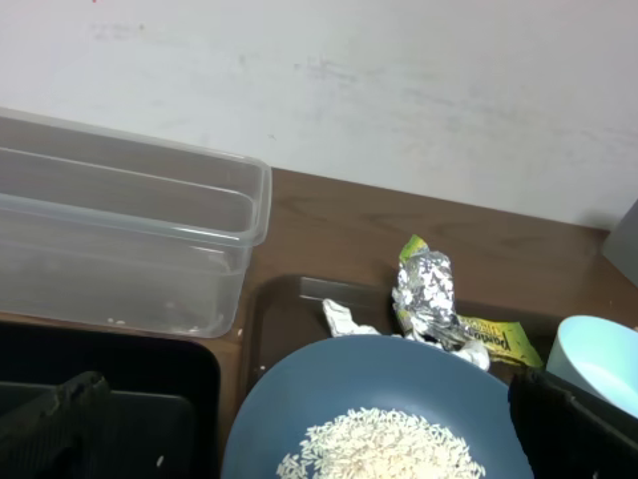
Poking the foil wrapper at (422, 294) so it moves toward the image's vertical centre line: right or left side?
right
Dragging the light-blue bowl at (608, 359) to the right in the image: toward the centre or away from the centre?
away from the centre
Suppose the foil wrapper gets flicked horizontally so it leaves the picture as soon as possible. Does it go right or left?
right
